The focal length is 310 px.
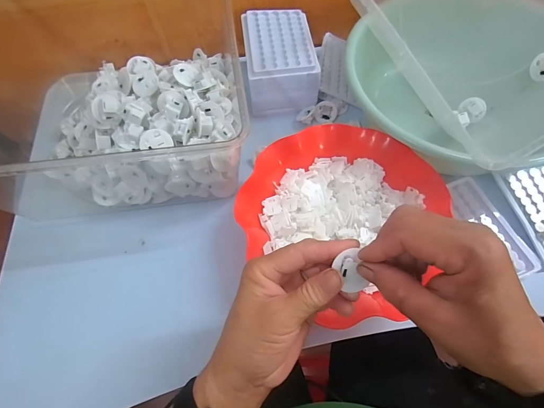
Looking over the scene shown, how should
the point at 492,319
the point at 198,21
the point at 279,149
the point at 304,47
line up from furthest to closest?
the point at 198,21
the point at 304,47
the point at 279,149
the point at 492,319

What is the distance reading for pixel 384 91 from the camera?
0.452m

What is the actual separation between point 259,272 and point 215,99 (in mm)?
228

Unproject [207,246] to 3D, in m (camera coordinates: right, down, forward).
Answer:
(-0.079, 0.053, 0.388)

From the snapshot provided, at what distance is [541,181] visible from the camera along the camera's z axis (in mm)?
384

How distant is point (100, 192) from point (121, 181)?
0.035 m

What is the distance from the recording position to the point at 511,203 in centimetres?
37.8

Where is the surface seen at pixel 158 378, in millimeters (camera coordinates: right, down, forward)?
(-117, 179, 326)

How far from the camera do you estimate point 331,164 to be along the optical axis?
0.392 metres

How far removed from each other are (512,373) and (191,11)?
551 mm

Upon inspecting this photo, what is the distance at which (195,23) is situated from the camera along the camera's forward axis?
1.595 ft

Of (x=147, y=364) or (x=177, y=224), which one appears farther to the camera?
(x=177, y=224)

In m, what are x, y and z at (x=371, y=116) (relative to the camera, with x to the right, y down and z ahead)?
(0.115, -0.102, 0.358)

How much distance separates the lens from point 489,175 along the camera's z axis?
15.63 inches

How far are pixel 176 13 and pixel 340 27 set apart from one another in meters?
0.260

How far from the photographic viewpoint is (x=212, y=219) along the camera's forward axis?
403 millimetres

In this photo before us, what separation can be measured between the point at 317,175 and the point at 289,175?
0.035 m

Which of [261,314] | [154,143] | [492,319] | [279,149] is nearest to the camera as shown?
[492,319]

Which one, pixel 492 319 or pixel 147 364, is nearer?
pixel 492 319

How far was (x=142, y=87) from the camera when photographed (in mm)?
376

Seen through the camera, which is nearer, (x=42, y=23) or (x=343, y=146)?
(x=343, y=146)

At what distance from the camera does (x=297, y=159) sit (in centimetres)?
38.8

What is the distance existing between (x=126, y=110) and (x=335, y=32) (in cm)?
35.8
